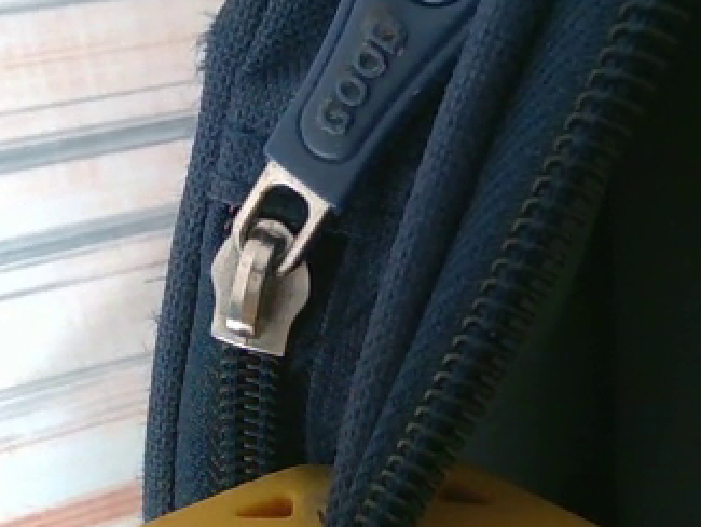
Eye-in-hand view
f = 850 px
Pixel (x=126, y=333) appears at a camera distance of 689 millimeters.
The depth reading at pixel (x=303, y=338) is 88 millimeters.
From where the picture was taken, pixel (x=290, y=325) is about 88 millimeters away.
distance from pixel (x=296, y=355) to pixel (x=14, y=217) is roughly 606 millimeters
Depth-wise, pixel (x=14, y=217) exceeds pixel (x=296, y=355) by 551 millimeters.
